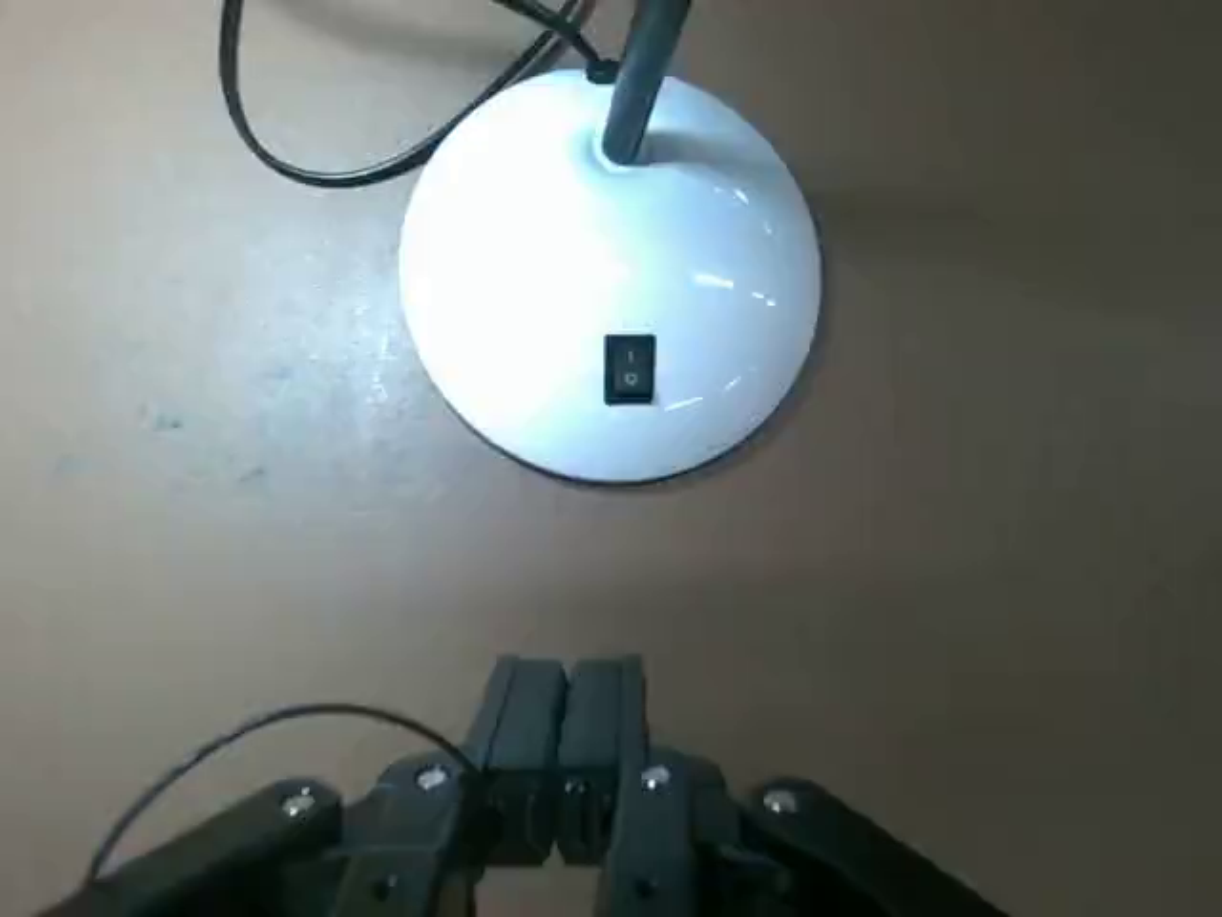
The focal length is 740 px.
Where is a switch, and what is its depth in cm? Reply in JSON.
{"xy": [629, 369], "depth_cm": 22.0}
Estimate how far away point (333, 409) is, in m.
0.24
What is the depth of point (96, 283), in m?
0.23
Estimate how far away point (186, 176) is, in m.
0.24
